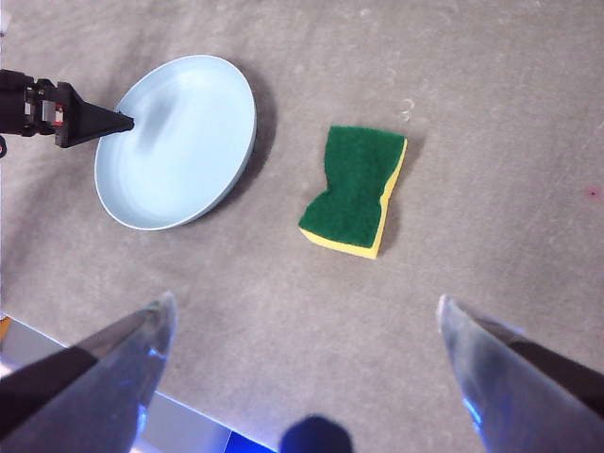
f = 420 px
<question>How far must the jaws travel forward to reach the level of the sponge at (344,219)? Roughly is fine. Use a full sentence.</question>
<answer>Measured along the approach axis, the fingertips are short of the sponge at (344,219) by 20 centimeters.</answer>
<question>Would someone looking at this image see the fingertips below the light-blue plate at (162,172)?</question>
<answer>Yes.</answer>
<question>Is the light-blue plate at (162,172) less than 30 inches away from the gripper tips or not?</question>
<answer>yes</answer>
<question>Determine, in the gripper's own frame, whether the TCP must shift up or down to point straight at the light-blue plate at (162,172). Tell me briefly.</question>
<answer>Shift down.</answer>
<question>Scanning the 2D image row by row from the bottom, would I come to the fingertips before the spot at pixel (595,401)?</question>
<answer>No.</answer>
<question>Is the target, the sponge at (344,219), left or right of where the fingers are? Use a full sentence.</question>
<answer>With respect to the fingers, the sponge at (344,219) is located on the right.</answer>
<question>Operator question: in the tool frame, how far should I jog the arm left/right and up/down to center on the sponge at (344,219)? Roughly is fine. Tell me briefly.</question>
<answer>Move the gripper 3 centimeters right and 4 centimeters down.</answer>
